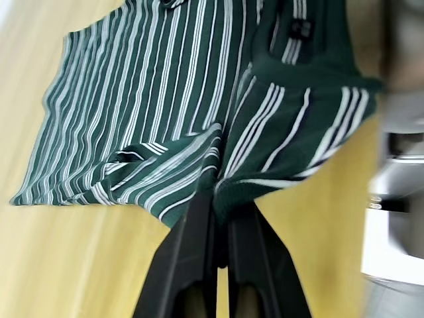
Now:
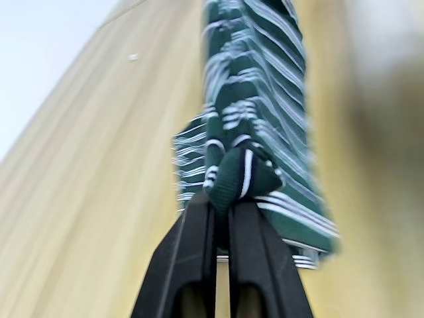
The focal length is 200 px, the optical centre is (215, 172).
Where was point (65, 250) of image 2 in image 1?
[13, 168]
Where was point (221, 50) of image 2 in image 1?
moved
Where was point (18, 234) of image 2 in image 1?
out of view
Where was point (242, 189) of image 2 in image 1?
moved
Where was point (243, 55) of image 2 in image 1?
moved
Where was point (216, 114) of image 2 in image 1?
moved
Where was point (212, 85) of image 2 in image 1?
moved
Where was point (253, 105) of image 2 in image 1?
moved
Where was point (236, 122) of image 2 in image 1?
moved
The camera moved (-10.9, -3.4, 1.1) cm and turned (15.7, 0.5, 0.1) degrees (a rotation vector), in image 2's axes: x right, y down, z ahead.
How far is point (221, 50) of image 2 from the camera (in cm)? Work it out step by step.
Same point in image 1: it moved, so can't triangulate
Estimated depth ≈ 13.6 cm
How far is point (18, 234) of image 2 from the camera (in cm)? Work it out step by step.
Same point in image 1: out of view, so can't triangulate
Estimated depth ≈ 36.6 cm
